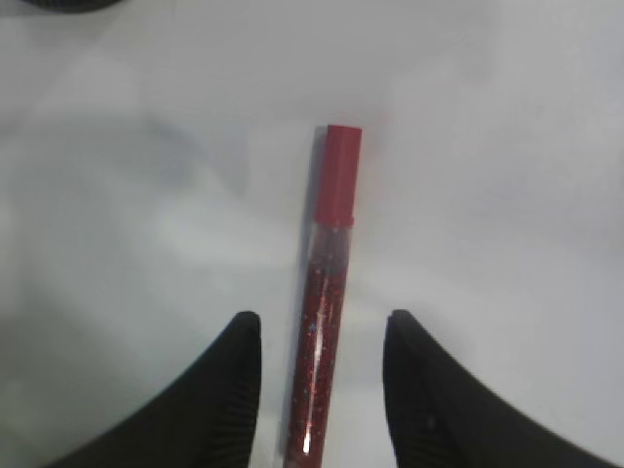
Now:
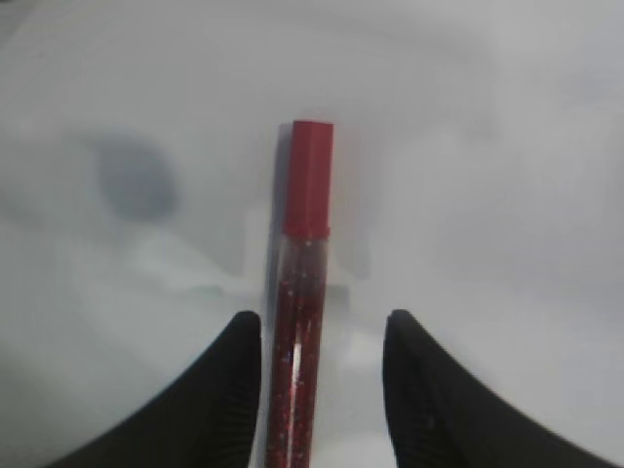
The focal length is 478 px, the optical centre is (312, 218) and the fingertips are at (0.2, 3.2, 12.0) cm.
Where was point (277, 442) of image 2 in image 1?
[301, 396]
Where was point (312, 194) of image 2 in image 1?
[340, 188]
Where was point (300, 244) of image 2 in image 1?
[328, 230]
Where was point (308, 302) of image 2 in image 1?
[332, 280]
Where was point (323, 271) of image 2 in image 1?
[346, 254]
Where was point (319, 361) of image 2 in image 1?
[340, 330]
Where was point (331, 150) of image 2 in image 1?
[359, 152]
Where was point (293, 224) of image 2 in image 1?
[323, 214]
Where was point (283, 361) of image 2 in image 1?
[310, 328]
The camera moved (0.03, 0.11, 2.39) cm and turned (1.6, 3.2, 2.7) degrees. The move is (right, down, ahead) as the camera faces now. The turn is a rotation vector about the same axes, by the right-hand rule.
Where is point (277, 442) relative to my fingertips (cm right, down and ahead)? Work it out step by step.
In image 1: (301, 396)
Lens distortion: small
Corrected for the turn = (301, 396) rotated by (-1.6, -3.2, -2.7) degrees = (283, 413)
Shift in y = 413 − 442 = -29 px
Pixels from centre = 413 − 218 = 195 px
Depth = (focal length × move down − pixels from centre × move ahead) ÷ shift = (478 × 0.11 − 195 × 2.39) ÷ (-29) = (52.58 − 466.05) ÷ (-29) = -413.47 ÷ (-29) = 14.3 cm
Right of the camera = (x − centre x) × depth ÷ focal length = (277 − 312) × 14.3 ÷ 478 = -1.0 cm
Down from the camera = (y − centre y) × depth ÷ focal length = (442 − 218) × 14.3 ÷ 478 = 6.7 cm
Offset = (right, down, depth) − fingertips = (-1.0, 6.7, 14.3) − (0.2, 3.2, 12.0) = (-1.2, 3.5, 2.3) cm
Between the fingers? no
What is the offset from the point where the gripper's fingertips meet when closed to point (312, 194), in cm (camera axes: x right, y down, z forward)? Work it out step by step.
In image 1: (340, 188)
Lens distortion: small
Corrected for the turn = (340, 188) rotated by (-1.6, -3.2, -2.7) degrees = (312, 201)
Shift in y = 201 − 194 = 7 px, too small to triangulate
Depth ≈ 13.6 cm
Right of the camera = (x − centre x) × depth ÷ focal length = (312 − 312) × 13.6 ÷ 478 = 0.0 cm
Down from the camera = (y − centre y) × depth ÷ focal length = (194 − 218) × 13.6 ÷ 478 = -0.7 cm
Offset = (right, down, depth) − fingertips = (0.0, -0.7, 13.6) − (0.2, 3.2, 12.0) = (-0.2, -3.9, 1.6) cm
Between the fingers? no
